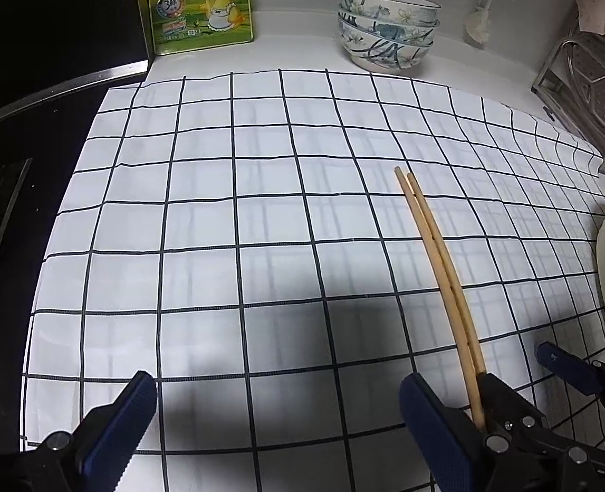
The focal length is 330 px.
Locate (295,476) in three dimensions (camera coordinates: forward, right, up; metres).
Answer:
(0.129, -0.002, -0.112)

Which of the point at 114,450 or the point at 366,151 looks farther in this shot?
the point at 366,151

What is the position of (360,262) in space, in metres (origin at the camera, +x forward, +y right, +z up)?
(0.200, 0.036, -0.010)

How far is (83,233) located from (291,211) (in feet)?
0.465

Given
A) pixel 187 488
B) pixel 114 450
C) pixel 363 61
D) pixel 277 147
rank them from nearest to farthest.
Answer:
1. pixel 114 450
2. pixel 187 488
3. pixel 277 147
4. pixel 363 61

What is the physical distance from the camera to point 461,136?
0.298 meters

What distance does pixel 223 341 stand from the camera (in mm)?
163

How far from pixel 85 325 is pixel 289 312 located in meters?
0.119

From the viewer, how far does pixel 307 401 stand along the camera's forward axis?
15.2 cm

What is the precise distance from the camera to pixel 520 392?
16.5 cm

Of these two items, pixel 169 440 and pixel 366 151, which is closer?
pixel 169 440

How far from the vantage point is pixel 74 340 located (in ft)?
0.470

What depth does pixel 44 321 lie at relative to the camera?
0.141 m

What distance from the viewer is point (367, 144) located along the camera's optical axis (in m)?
0.262

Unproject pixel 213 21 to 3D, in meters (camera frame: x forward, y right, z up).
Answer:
(0.321, -0.101, 0.283)

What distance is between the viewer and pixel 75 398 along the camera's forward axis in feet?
0.418

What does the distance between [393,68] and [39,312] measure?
15.92 inches

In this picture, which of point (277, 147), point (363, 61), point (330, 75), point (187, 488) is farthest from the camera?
point (363, 61)

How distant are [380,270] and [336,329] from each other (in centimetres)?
5.0

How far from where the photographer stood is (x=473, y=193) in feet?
0.832

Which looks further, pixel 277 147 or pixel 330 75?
pixel 330 75

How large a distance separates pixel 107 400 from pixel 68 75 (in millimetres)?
384

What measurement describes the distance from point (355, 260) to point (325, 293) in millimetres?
31
